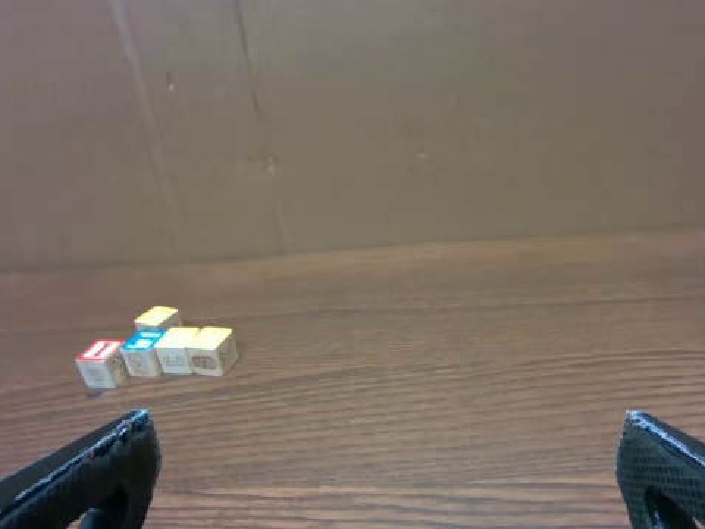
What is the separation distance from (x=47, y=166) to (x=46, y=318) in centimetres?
20.6

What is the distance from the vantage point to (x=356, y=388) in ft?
1.278

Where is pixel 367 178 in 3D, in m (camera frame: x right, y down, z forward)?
(0.020, -0.108, 0.601)

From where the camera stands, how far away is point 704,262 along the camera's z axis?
49.7 cm

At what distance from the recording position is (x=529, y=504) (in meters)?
0.274

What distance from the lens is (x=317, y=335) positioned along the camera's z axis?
0.466 meters

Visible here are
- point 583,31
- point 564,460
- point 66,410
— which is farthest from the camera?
point 583,31

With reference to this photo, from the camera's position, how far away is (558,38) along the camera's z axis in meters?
0.511

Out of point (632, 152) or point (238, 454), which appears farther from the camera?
point (632, 152)

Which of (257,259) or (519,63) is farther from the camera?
(257,259)

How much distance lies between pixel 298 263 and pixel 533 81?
14.11 inches

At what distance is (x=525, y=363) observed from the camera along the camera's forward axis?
387 mm

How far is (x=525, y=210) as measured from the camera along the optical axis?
59.9 cm

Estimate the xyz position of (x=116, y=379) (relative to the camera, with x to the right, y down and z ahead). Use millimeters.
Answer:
(-206, 101, 432)

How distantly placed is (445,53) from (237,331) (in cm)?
37.9

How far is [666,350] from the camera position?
37.8 centimetres

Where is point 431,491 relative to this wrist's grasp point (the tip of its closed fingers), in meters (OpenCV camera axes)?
(0.043, 0.107, 0.199)

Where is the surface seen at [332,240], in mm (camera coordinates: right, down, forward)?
(-25, -32, 643)

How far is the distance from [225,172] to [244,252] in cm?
11.1

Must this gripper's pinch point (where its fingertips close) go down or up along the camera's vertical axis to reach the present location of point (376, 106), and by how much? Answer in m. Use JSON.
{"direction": "up", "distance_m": 0.221}

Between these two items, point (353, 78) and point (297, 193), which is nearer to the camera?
point (353, 78)

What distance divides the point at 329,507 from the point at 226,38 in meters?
0.495

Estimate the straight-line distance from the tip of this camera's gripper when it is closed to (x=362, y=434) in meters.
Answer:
0.265

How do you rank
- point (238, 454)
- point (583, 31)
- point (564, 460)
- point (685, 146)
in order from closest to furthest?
point (564, 460), point (238, 454), point (583, 31), point (685, 146)

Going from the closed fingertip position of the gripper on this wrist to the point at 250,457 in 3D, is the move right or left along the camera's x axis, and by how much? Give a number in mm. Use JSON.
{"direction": "left", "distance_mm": 77}

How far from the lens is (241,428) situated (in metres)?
0.366

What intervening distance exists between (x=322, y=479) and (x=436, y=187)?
39.2 cm
